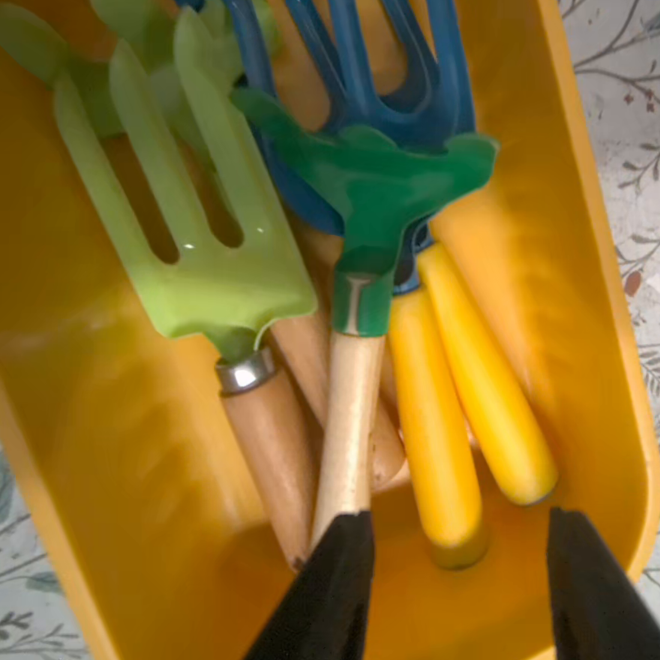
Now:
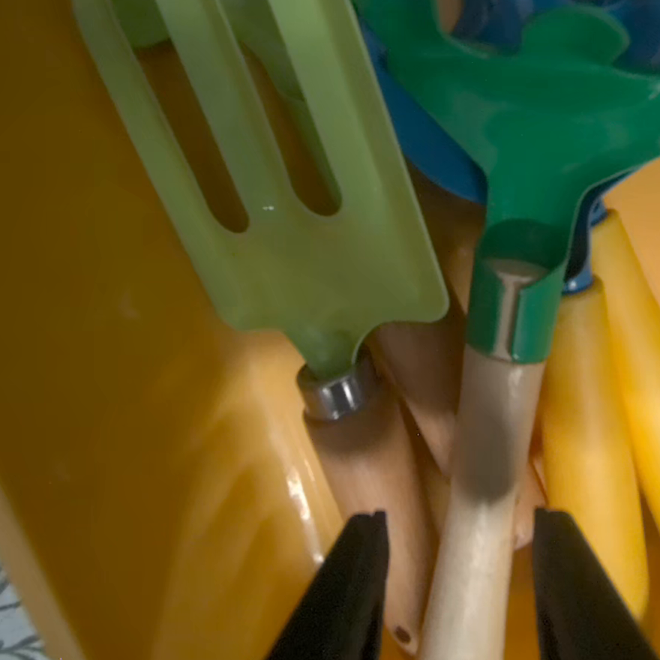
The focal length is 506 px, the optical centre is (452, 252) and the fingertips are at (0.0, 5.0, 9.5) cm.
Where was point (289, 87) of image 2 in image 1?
[207, 163]
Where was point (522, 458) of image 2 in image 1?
[372, 405]
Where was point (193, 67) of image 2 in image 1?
[140, 150]
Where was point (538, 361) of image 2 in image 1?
[377, 335]
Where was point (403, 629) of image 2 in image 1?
[299, 558]
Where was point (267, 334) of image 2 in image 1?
[190, 338]
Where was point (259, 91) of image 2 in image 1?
[186, 165]
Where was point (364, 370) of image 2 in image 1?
[264, 354]
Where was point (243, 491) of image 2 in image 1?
[172, 460]
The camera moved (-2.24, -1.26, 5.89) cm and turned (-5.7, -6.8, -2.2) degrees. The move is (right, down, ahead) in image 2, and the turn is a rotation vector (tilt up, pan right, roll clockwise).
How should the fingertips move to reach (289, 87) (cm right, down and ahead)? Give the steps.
Same point in image 1: (207, 163)
Lens distortion: small, but non-square pixels can throw off triangulation
Depth by eye ≈ 10.6 cm
Right of the camera ≈ -3.4 cm
Down from the camera ≈ -3.2 cm
From the fingertips = (right, down, depth) − fingertips = (-3.4, -3.2, 10.6) − (0.0, 5.0, 9.5) = (-3.4, -8.2, 1.1) cm
Is that point where the fingertips would close? no
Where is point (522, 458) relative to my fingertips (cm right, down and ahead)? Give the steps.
Same point in image 1: (372, 405)
Lens distortion: small
With the camera's turn undone = (372, 405) rotated by (5.7, 6.8, 2.2) degrees = (429, 348)
Parallax in y = 348 − 458 = -110 px
Pixels from centre = 348 − 252 = 96 px
Depth = (focal length × move down − pixels from centre × move ahead) ÷ parallax = (506 × (-1.26) − 96 × 5.89) ÷ (-110) = (-637.56 − 565.44) ÷ (-110) = -1203 ÷ (-110) = 10.9 cm
Right of the camera ≈ 1.5 cm
Down from the camera ≈ 4.2 cm
From the fingertips = (right, down, depth) − fingertips = (1.5, 4.2, 10.9) − (0.0, 5.0, 9.5) = (1.5, -0.8, 1.4) cm
Is that point where the fingertips would close? no
